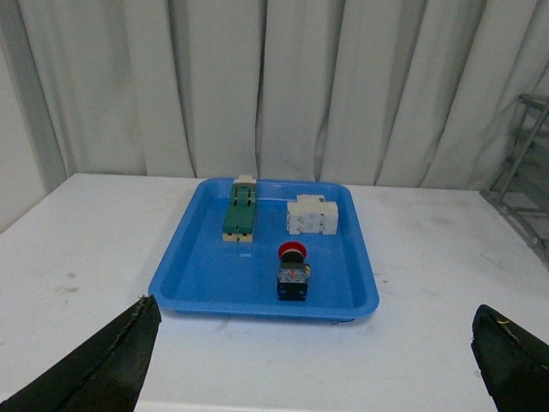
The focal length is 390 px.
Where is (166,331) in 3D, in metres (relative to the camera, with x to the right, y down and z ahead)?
(-0.121, 0.140, 0.427)

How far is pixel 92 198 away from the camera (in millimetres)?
684

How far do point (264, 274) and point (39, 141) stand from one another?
18.64 inches

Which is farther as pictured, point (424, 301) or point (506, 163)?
point (506, 163)

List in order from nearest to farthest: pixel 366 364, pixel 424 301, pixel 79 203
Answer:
pixel 366 364, pixel 424 301, pixel 79 203

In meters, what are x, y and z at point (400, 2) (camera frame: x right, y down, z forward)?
(0.185, -0.300, 0.578)

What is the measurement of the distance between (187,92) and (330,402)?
1.741ft

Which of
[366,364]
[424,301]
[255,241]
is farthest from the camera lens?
[255,241]

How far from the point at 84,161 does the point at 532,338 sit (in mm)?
790

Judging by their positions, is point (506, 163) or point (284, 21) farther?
point (506, 163)

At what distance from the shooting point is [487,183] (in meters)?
0.753

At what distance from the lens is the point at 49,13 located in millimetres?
596

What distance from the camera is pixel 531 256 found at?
0.581 meters

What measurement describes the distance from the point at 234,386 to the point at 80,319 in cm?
20.3

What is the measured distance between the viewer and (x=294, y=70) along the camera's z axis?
2.076 feet

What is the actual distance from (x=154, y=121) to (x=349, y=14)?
365 millimetres

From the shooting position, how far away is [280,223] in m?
0.631

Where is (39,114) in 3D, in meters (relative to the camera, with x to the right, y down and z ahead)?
(-0.406, -0.157, 0.669)

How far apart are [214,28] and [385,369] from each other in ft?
1.739

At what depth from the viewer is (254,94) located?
657mm

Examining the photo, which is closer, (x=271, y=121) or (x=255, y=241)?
(x=255, y=241)

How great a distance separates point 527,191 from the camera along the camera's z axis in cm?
64.1

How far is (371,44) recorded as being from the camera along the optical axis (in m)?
0.607
